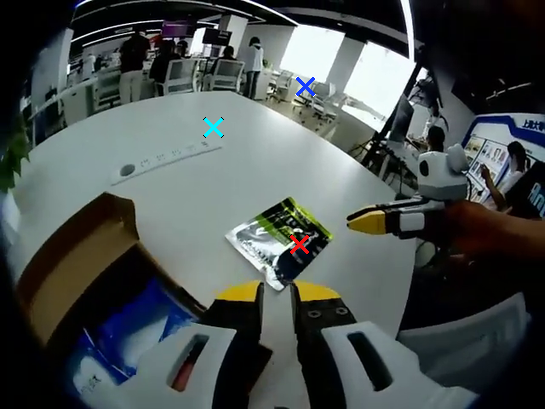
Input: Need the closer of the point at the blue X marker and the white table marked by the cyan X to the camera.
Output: The white table marked by the cyan X
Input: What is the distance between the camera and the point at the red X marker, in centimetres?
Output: 29.4cm
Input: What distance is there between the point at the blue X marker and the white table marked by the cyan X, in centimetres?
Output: 465.3cm
